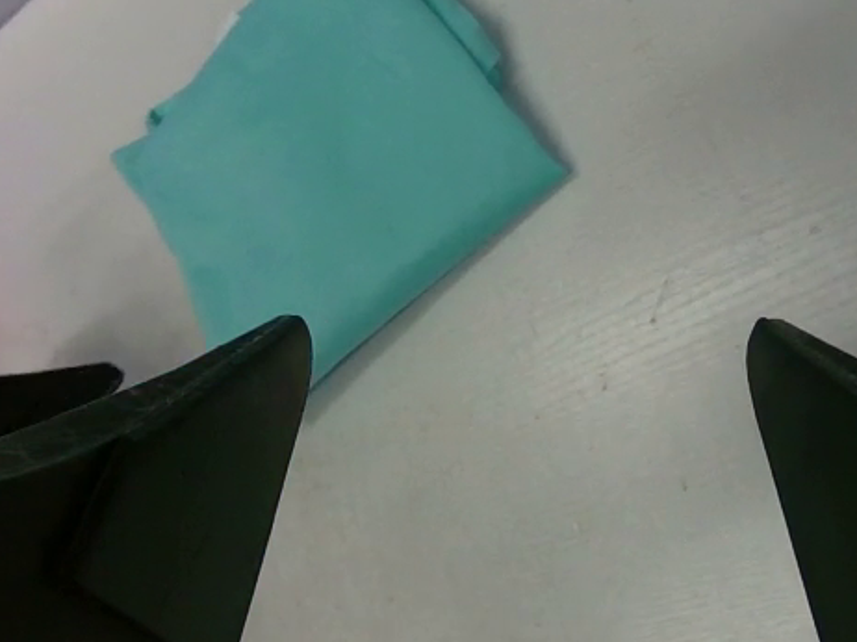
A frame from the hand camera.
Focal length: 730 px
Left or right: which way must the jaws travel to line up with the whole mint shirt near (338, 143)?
Left.
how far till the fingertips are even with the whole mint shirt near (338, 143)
About 8 inches.
